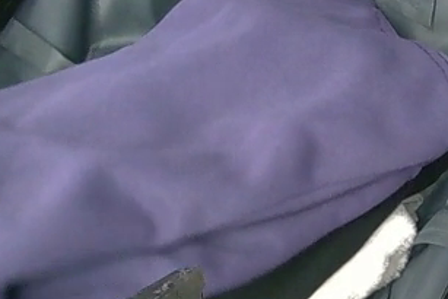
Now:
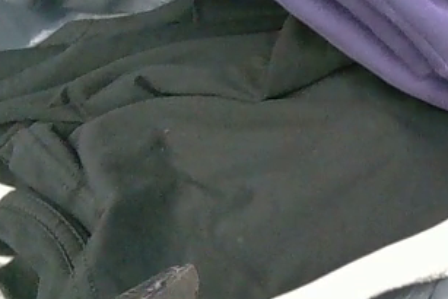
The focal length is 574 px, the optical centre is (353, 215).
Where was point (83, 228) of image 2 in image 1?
out of view
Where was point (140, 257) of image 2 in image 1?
out of view
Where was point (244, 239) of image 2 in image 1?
out of view
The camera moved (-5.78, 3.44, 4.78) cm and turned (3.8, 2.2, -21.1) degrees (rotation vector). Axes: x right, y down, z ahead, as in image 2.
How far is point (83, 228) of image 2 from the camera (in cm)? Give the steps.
In image 1: out of view, so can't triangulate
Depth by eye ≈ 25.3 cm
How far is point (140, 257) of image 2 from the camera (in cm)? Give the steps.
In image 1: out of view, so can't triangulate
Depth by eye ≈ 24.8 cm
